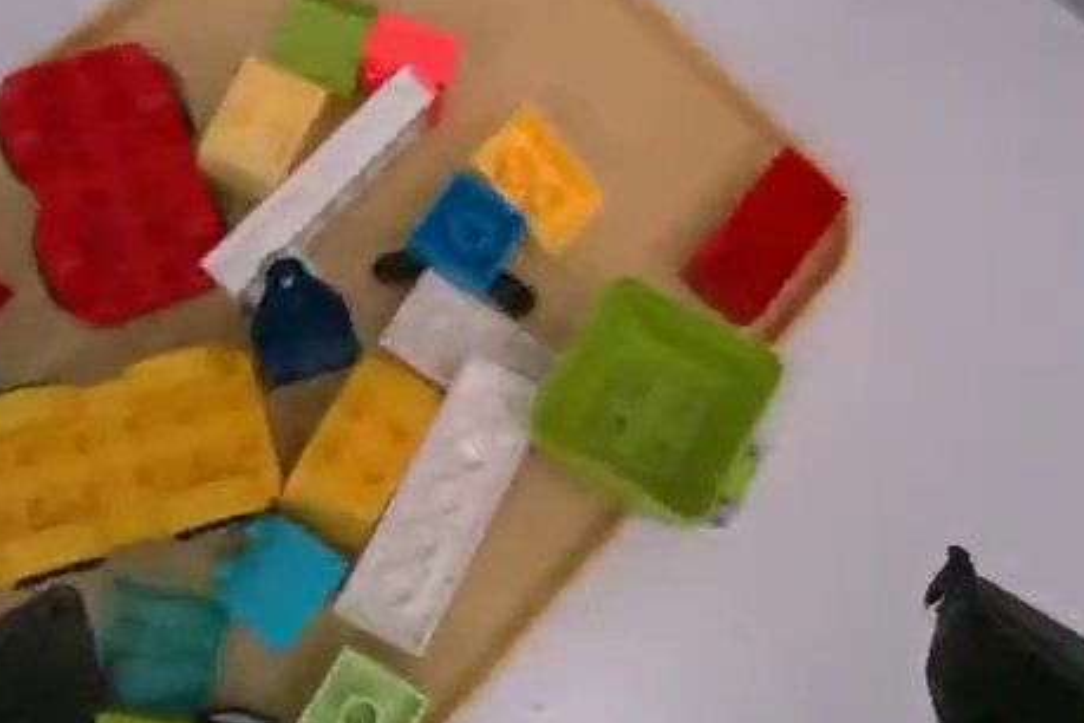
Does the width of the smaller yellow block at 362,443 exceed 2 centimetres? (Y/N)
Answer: Y
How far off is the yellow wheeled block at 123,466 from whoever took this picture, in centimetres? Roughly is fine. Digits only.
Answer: 29
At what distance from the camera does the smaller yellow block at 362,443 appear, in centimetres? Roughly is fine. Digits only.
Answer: 31
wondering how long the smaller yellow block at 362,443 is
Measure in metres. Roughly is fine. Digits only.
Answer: 0.06
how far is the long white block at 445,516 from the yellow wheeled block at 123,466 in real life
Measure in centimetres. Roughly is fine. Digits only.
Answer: 10
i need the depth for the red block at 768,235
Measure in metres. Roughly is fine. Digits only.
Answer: 0.35
